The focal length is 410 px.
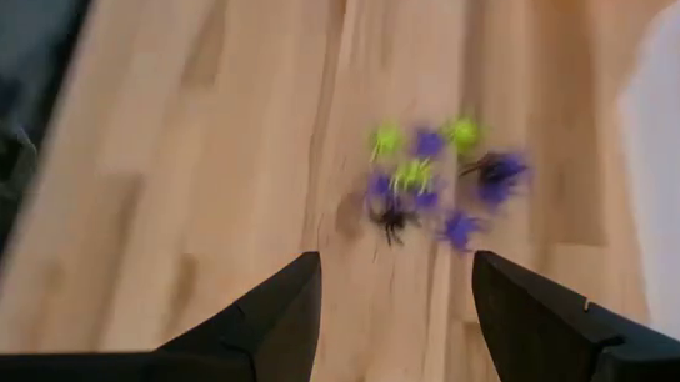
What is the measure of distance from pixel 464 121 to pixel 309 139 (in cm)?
10.4

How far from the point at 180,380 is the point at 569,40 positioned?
0.998 ft

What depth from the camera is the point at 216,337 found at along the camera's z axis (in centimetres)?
6.2

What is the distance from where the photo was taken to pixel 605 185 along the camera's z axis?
23.1cm

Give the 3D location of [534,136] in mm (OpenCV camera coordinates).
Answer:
(123, -34, 249)

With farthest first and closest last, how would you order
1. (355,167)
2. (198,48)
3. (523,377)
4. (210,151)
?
(198,48) > (210,151) > (355,167) > (523,377)

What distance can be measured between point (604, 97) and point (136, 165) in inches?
12.72

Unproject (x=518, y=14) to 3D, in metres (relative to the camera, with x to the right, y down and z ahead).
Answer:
(0.124, -0.124, 0.276)

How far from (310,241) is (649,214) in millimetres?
201

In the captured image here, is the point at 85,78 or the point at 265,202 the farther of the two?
the point at 85,78

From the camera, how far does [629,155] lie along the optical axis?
23.2 cm

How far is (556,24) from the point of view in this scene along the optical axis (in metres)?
0.268

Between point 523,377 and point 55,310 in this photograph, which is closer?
point 523,377

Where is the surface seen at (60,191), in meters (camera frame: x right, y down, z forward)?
(-0.207, 0.001, 0.312)

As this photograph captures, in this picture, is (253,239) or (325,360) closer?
(325,360)

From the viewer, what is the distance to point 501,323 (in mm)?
86

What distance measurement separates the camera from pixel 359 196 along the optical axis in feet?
0.859

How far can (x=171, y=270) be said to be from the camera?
0.900 feet

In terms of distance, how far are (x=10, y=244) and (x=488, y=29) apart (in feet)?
1.233

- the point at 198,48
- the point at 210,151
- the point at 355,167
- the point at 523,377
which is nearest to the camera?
the point at 523,377

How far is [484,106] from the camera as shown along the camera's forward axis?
262 mm

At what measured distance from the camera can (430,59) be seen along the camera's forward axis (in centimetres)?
28.0

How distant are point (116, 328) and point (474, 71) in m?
0.292
